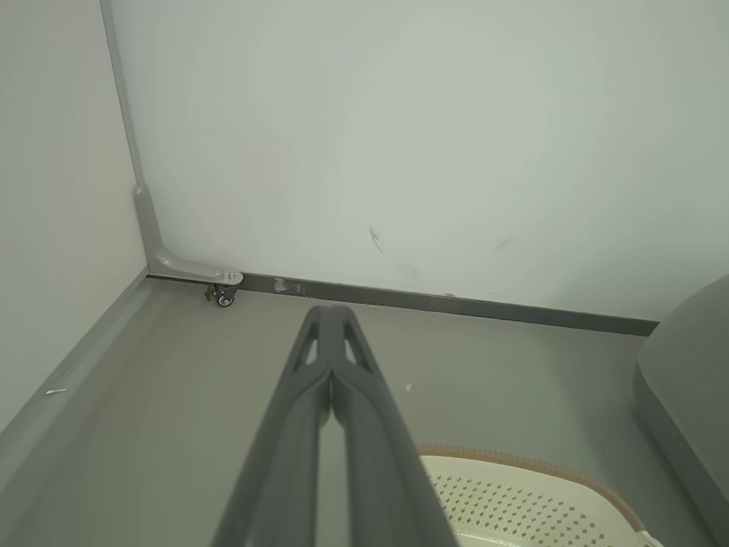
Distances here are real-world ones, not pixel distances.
distance from the point at column 92, row 152 to the point at column 466, row 107 is roughly 63.5 cm
The scene depth at the point at column 290, row 52 is 60.3 cm.
The distance separating the point at column 676, row 272 and the point at column 74, row 492 is roughly 123.4 cm.
